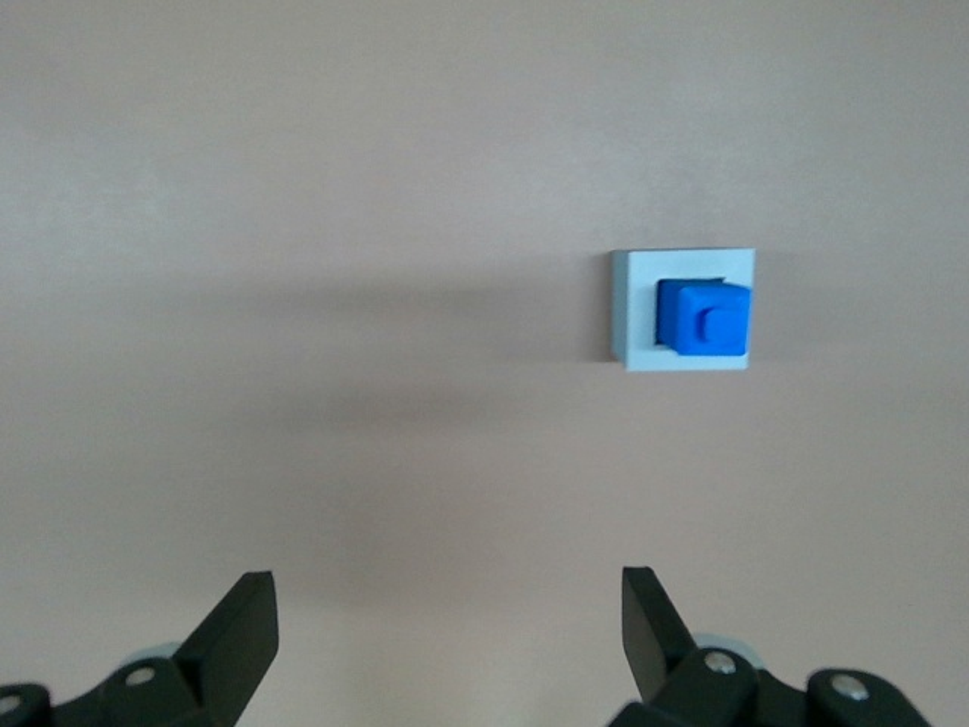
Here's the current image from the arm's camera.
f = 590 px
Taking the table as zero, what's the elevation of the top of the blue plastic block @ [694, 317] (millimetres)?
144 mm
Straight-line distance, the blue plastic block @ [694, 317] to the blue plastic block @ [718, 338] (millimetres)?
21 mm
